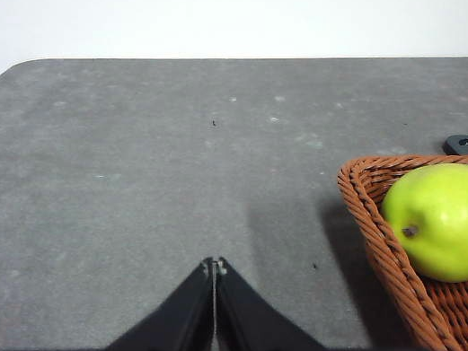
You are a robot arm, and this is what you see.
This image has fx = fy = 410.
If I tell the robot to shift its gripper rightward in the camera frame, will that help it reach the green apple?
yes
Starting from the middle of the photo, should the arm slide right or left to avoid the brown wicker basket at (429, 316)?
left
